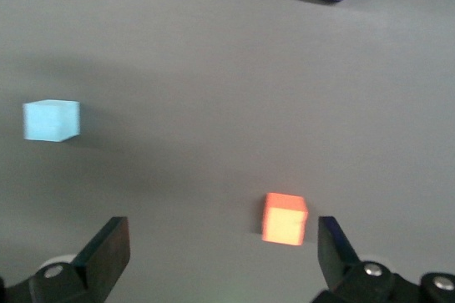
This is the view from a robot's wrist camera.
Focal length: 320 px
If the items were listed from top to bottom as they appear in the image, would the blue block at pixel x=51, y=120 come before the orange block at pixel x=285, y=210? Yes.
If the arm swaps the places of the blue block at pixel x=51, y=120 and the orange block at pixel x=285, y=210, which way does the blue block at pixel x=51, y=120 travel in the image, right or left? Right.
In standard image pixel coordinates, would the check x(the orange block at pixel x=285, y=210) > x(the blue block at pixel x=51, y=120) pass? Yes.
